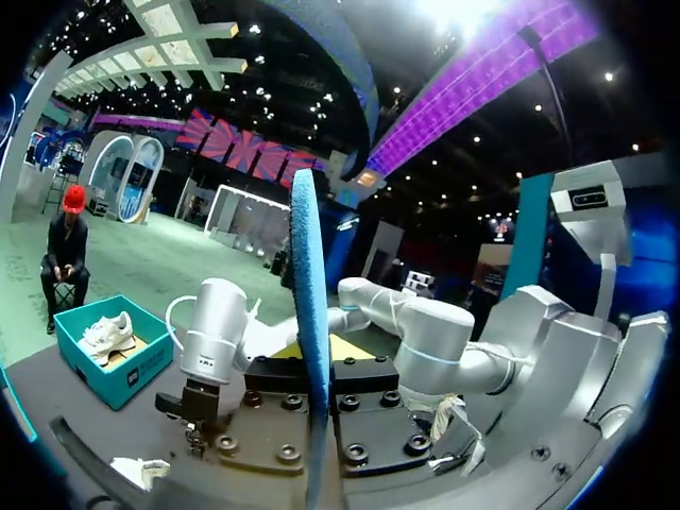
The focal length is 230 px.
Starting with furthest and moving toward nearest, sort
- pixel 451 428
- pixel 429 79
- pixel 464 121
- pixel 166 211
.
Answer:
pixel 166 211
pixel 464 121
pixel 429 79
pixel 451 428

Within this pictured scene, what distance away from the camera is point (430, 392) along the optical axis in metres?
0.304

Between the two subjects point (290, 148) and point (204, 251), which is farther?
point (290, 148)

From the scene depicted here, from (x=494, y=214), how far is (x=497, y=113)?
4.023m

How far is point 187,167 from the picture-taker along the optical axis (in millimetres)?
6431

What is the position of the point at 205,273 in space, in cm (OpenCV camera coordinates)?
(-260.8, 40.0, 411.6)

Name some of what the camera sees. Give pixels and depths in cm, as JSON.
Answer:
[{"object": "insole", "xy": [310, 351], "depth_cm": 7.4}]

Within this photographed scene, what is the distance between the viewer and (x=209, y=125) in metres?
6.230

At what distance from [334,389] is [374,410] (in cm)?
2.0

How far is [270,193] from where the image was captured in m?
7.085

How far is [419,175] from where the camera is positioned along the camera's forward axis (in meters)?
6.549

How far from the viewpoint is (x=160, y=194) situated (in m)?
6.198

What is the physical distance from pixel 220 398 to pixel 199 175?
832.0cm

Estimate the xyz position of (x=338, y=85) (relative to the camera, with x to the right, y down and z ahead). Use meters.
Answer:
(0.131, -3.508, 3.723)

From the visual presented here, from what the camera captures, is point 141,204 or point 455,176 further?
point 455,176

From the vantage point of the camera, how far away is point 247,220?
7110 mm

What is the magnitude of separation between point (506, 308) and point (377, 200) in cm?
692.8

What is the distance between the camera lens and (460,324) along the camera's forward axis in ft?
1.006
